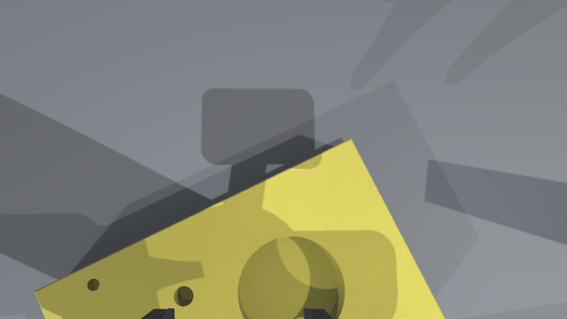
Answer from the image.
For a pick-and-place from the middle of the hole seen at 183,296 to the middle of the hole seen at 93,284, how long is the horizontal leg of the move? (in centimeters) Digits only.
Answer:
3
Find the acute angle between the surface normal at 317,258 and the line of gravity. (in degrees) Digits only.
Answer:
0
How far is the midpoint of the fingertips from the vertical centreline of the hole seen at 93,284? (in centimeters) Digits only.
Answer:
5
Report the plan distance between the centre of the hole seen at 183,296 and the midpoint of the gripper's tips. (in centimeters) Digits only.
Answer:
2
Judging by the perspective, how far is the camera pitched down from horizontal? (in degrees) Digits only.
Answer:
80
